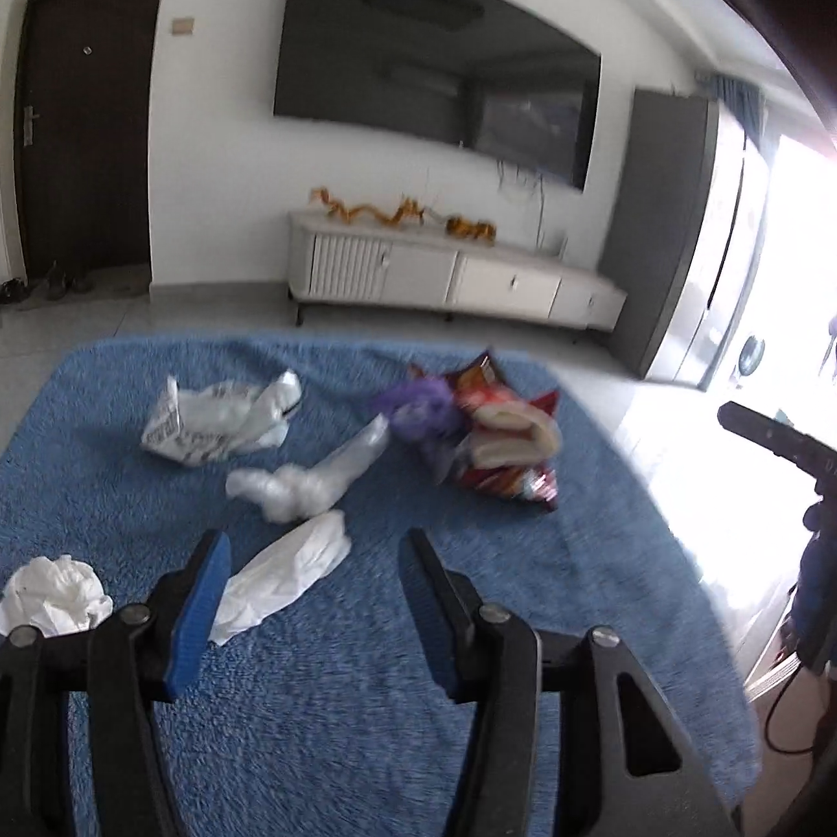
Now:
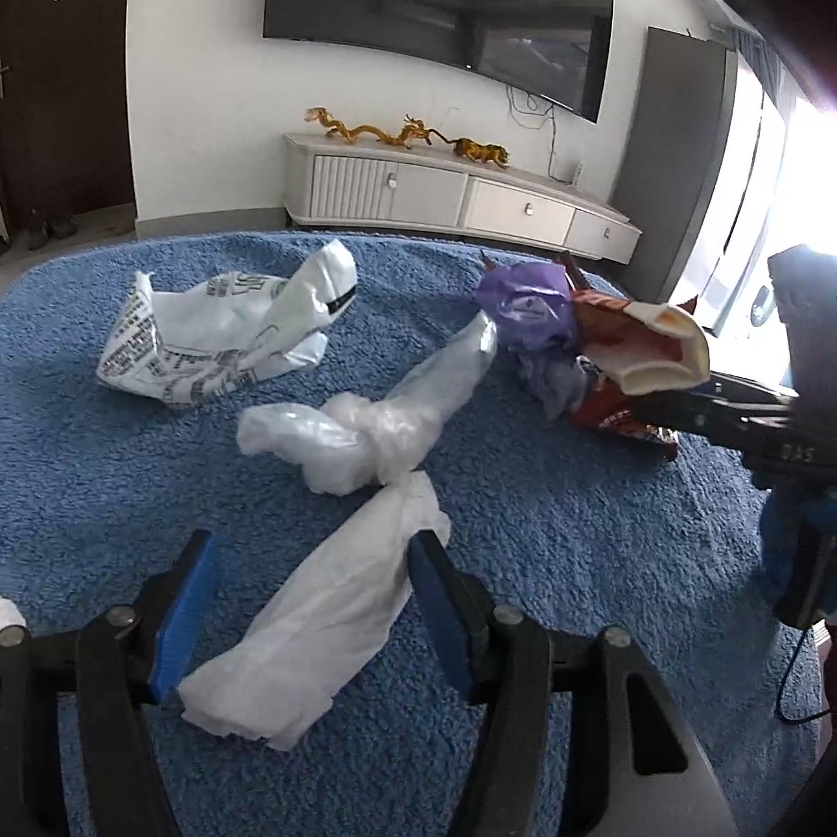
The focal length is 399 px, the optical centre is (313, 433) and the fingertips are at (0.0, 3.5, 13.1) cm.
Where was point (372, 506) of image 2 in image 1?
[295, 526]
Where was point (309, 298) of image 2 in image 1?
[271, 407]
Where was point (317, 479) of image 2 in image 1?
[267, 513]
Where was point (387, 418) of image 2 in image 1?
[308, 480]
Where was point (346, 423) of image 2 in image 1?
[285, 482]
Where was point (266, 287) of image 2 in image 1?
[249, 395]
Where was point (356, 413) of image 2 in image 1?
[291, 477]
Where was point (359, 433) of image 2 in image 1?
[291, 488]
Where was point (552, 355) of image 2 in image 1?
[437, 440]
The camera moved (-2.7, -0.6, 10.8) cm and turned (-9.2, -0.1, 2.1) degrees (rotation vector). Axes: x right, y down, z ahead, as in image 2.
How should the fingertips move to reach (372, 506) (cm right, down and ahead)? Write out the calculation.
Same point in image 1: (295, 526)
Lens distortion: small
With the camera's turn undone = (295, 526) rotated by (9.2, 0.1, -2.1) degrees = (298, 461)
Disparity in x = 298 − 372 = -74 px
Pixels from centre = 298 − 313 = -15 px
Depth = (focal length × move right − pixels from centre × move ahead) ÷ disparity = (399 × (-2.7) − (-15) × 10.8) ÷ (-74) = (-1077.3 − (-162)) ÷ (-74) = -915.3 ÷ (-74) = 12.4 cm
Right of the camera = (x − centre x) × depth ÷ focal length = (372 − 313) × 12.4 ÷ 399 = 1.8 cm
Down from the camera = (y − centre y) × depth ÷ focal length = (506 − 433) × 12.4 ÷ 399 = 2.3 cm
Offset = (right, down, depth) − fingertips = (1.8, 2.3, 12.4) − (0.0, 3.5, 13.1) = (1.8, -1.2, -0.7) cm
If I closed now, would that point be between the fingertips? maybe
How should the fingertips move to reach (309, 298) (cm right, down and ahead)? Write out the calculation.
Same point in image 1: (271, 407)
Lens distortion: too large to triangulate
Estimated depth ≈ 14.0 cm
Right of the camera ≈ -0.1 cm
Down from the camera ≈ -4.9 cm
Offset = (right, down, depth) − fingertips = (-0.1, -4.9, 14.0) − (0.0, 3.5, 13.1) = (-0.1, -8.4, 0.9) cm
If I closed now, would that point be between the fingertips? no
